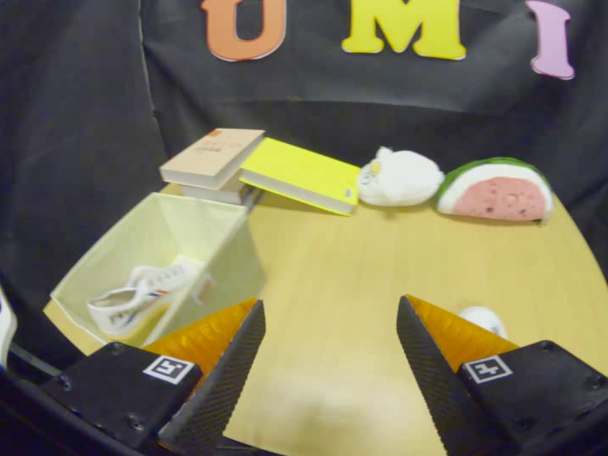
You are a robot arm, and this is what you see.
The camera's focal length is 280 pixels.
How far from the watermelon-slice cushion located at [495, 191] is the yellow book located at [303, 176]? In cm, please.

roughly 41.9 centimetres

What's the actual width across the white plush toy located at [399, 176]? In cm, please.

I'd estimate 18.6 centimetres.

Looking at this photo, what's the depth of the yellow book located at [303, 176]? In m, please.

Estimated at 0.593 metres.

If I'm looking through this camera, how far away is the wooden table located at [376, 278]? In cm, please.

Its depth is about 43.7 centimetres.

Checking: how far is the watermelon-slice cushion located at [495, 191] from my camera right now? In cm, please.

The camera is 50.9 centimetres from the watermelon-slice cushion located at [495, 191].

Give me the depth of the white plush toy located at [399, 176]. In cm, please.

About 57.2 centimetres.

